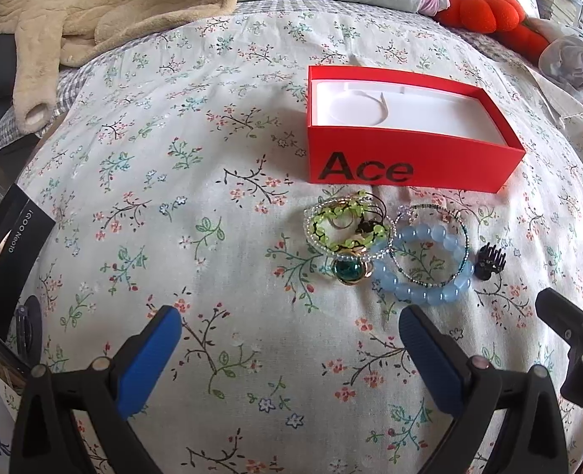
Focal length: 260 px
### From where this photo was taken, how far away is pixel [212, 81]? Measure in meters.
0.285m

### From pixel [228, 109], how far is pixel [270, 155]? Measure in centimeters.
8.9cm

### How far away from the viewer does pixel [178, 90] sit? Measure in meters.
0.281m

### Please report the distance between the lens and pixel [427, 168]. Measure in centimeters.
16.9cm

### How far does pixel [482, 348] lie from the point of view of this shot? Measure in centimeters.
12.0cm

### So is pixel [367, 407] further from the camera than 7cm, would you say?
yes

